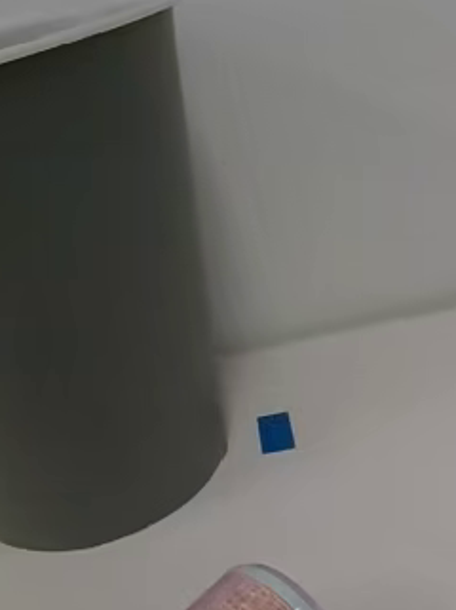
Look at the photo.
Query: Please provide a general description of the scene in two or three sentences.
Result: A large dark gray cylindrical object, resembling a bin with a lighter rim, stands on a pale surface against a plain wall. A small blue square lies on the surface beside its base. At the bottom edge, a pinkish cylindrical object with a silvery rim, resembling a can, is partly visible.
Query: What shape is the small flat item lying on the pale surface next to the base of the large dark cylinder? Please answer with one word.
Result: Square
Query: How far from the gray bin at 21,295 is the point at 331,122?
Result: The estimated distance from the gray bin at 21,295 to the point at 331,122 is 246 mm.
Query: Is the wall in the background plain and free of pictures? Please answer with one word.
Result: Yes
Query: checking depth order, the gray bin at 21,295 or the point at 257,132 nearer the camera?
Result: From the camera's viewpoint, the closer of the gray bin at 21,295 and the point at 257,132 is the gray bin at 21,295.
